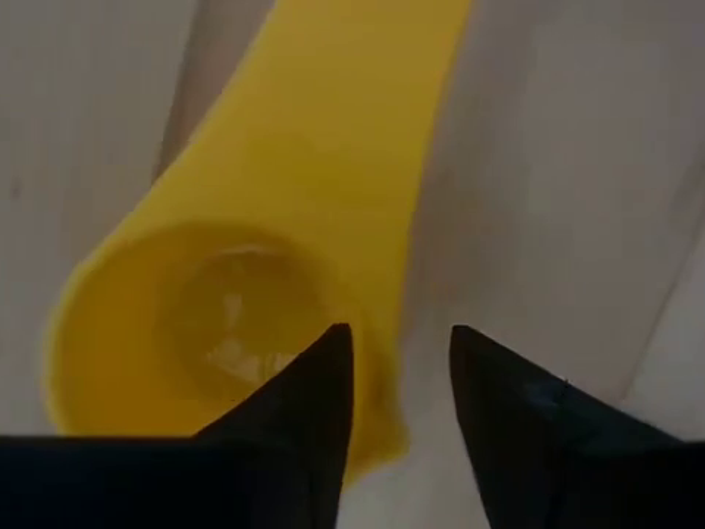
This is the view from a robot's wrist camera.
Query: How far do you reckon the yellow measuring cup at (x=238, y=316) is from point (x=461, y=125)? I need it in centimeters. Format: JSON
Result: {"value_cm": 7.1}
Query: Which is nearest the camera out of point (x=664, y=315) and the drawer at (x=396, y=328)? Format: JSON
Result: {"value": null}
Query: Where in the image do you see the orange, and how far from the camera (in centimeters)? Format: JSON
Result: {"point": null, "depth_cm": null}
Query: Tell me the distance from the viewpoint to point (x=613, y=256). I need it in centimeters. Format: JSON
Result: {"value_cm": 12.8}
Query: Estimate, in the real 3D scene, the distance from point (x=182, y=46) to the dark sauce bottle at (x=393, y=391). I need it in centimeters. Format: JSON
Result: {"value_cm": null}
